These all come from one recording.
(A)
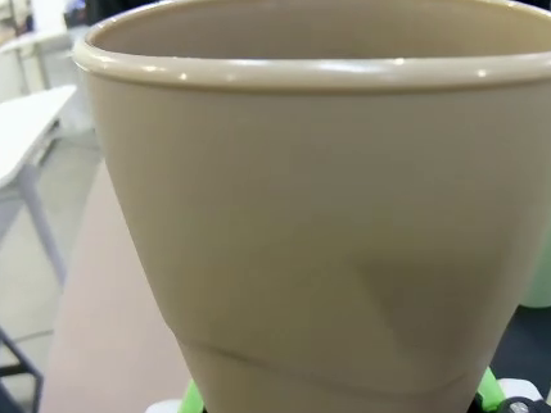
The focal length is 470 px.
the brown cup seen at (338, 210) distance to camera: 52 mm
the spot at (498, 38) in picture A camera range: 87 mm
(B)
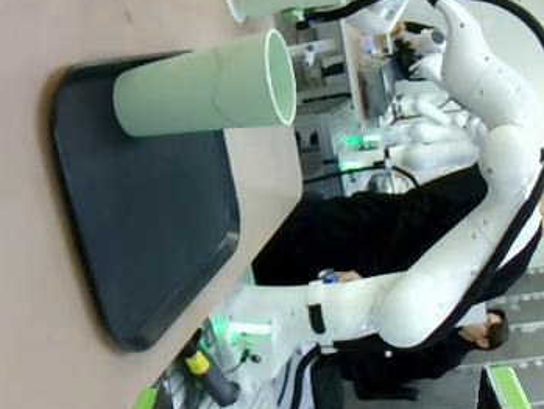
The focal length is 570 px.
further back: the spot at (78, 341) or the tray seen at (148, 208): the tray seen at (148, 208)
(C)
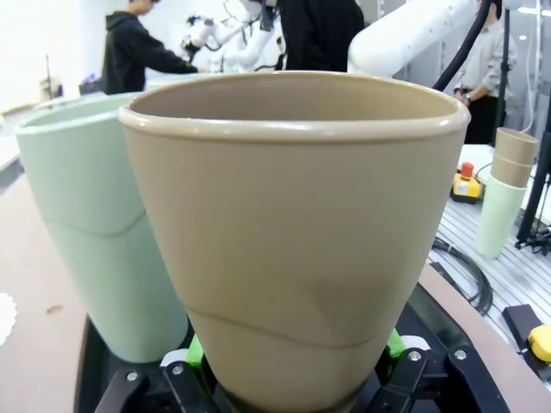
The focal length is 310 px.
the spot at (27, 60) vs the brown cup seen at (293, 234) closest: the brown cup seen at (293, 234)
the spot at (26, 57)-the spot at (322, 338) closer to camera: the spot at (322, 338)
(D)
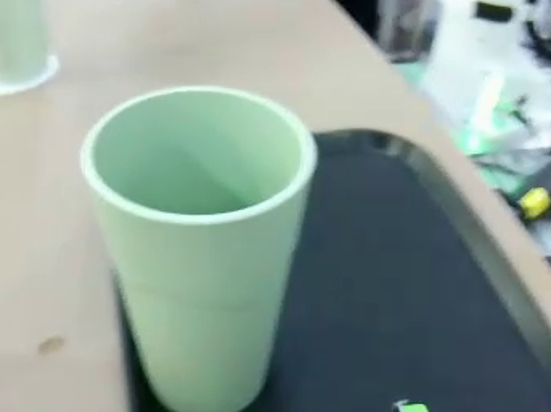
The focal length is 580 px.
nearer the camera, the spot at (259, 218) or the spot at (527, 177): the spot at (259, 218)
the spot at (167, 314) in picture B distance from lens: 569 mm
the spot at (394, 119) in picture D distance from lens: 538 mm
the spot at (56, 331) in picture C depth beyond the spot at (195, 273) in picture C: 132 mm
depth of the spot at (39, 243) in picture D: 392 mm
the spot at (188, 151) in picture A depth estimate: 52 mm
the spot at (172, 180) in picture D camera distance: 267 mm
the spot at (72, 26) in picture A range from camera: 2623 mm
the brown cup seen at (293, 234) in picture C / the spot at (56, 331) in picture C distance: 249 mm
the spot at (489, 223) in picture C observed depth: 498 mm
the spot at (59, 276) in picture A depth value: 1085 mm
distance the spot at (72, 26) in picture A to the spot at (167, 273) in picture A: 3073 mm
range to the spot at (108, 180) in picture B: 505 mm
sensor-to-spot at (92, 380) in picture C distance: 158 mm
